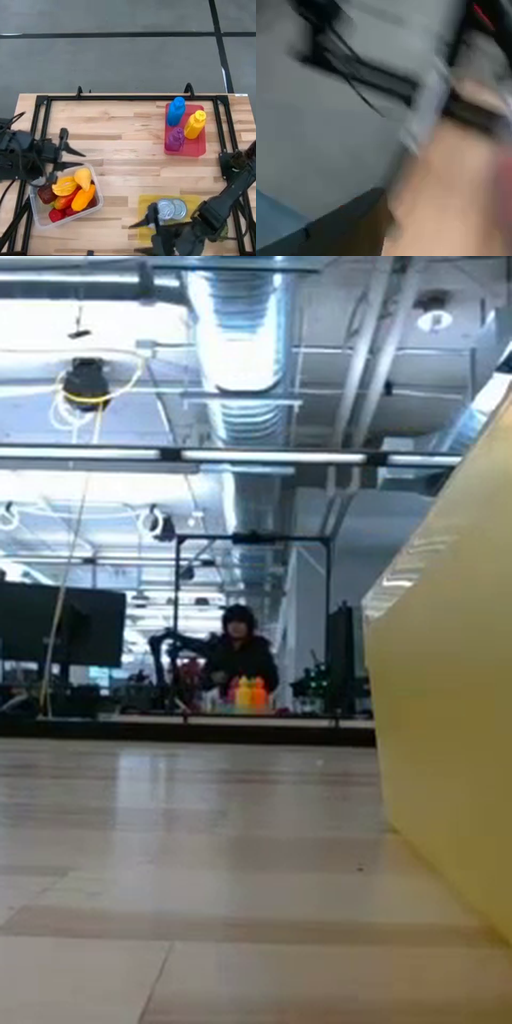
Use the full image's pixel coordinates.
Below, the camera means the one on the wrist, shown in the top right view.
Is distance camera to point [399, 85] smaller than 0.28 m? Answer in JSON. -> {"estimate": false}
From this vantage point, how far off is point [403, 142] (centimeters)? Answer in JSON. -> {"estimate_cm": 52.9}
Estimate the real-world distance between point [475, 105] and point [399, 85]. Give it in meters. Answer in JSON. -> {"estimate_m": 0.150}
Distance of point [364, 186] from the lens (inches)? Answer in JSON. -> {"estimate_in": 17.9}
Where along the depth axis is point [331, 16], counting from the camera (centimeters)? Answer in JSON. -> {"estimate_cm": 59.4}
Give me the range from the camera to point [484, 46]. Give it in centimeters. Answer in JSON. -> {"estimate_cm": 51.2}
